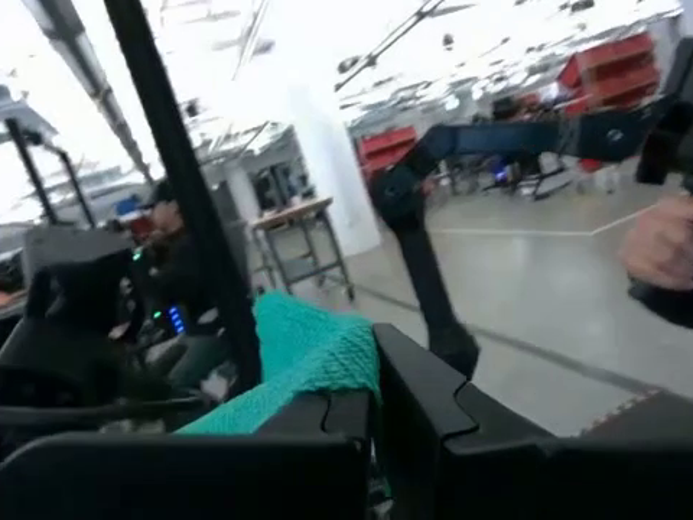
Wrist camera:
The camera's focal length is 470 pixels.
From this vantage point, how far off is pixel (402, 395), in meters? Maybe 0.081m.
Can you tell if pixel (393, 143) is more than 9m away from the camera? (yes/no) no
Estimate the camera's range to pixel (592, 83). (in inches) I'd say 181.8in.
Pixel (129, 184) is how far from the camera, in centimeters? Roughly 458.3cm from the viewpoint.
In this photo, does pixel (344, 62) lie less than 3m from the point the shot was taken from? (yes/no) no
